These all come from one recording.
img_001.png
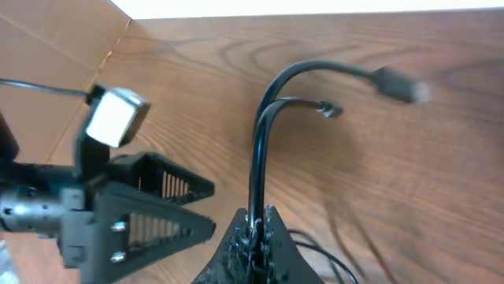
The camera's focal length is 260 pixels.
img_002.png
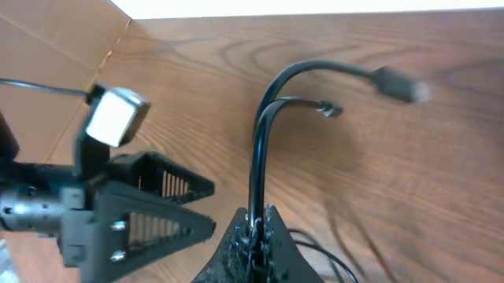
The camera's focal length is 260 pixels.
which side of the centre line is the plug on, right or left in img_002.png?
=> right
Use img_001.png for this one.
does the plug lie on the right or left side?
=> right
